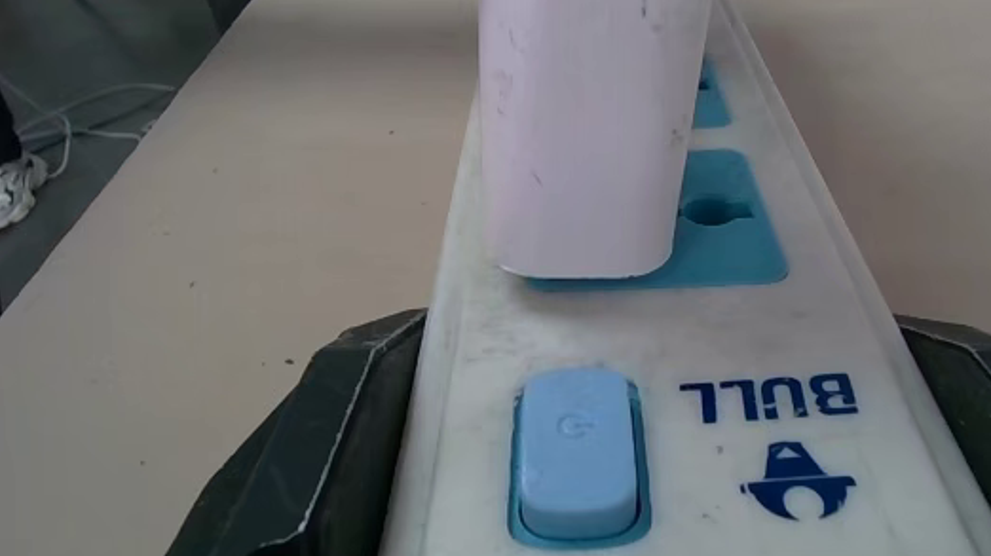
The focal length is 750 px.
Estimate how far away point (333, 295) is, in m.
0.157
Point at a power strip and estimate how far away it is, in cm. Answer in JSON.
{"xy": [703, 439], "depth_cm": 7.5}
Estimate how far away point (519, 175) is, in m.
0.078
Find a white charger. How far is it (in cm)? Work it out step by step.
Pixel: (600, 38)
Endpoints: (479, 44), (705, 44)
Size in pixels = 705 − 479 = 226 px
True size ≈ 2.3 cm
Depth = focal length × true size / size in pixels = 750 × 2.3 / 226 = 7.6 cm
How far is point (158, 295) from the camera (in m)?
0.159
